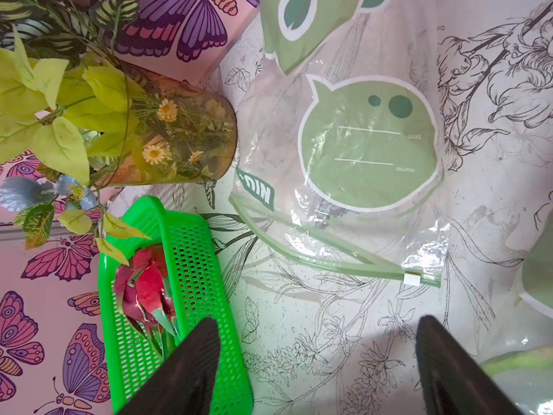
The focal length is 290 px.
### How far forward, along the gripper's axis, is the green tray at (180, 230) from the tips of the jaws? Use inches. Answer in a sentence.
For the fingertips to be even with the green tray at (180, 230), the arm must advance 11.8 in.

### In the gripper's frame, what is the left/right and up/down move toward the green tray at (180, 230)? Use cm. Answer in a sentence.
The alignment correction needed for the green tray at (180, 230) in the gripper's own frame is 21.3 cm to the left and 19.3 cm down.

